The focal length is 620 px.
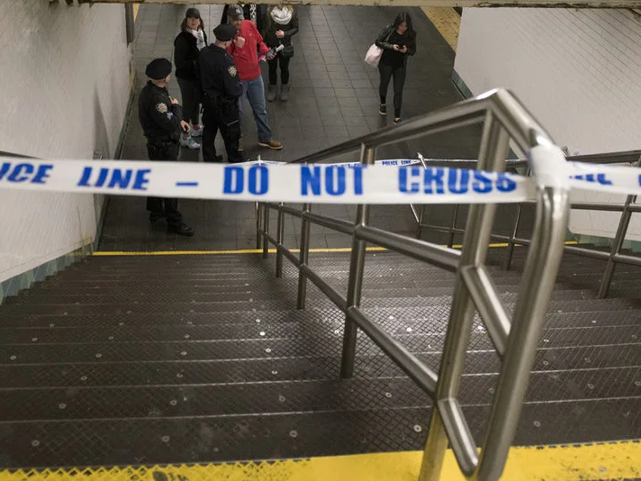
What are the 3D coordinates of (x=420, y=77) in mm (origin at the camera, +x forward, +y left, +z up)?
(9440, -1548, 2501)

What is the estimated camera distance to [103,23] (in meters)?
6.61

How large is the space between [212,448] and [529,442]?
36.9 inches

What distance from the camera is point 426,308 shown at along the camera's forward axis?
3.04 metres

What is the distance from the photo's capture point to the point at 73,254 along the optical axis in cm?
508

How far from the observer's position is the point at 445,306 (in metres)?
3.09

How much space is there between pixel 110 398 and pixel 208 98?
462 cm

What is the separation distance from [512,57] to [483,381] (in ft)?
21.6

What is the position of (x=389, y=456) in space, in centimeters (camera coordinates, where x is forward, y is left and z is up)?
(177, -20, -62)

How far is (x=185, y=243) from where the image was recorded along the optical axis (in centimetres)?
601

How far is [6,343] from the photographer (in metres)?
2.73

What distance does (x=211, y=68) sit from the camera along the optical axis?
6032mm

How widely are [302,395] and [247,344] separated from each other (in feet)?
2.14

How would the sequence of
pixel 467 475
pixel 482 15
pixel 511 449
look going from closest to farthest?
pixel 467 475 → pixel 511 449 → pixel 482 15

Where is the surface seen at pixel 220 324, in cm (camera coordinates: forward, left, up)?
(300, 48, -41)

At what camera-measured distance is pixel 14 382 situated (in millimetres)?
2305

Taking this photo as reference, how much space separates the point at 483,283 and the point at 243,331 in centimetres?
175

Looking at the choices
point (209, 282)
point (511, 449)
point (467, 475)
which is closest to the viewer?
point (467, 475)

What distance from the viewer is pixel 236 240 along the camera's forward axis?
611 centimetres

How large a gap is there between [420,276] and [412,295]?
0.82m

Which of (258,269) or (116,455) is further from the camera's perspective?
(258,269)

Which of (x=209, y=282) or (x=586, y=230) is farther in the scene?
(x=586, y=230)

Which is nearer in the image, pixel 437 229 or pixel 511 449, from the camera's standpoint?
pixel 511 449
